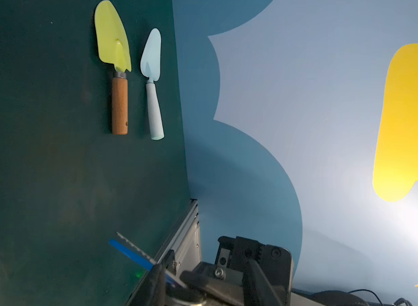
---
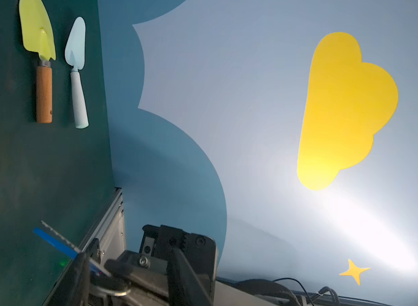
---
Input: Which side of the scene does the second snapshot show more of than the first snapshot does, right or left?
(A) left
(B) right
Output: (B) right
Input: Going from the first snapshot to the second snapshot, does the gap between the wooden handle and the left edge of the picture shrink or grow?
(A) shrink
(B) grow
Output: (A) shrink
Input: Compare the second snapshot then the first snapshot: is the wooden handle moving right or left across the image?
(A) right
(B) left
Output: (A) right
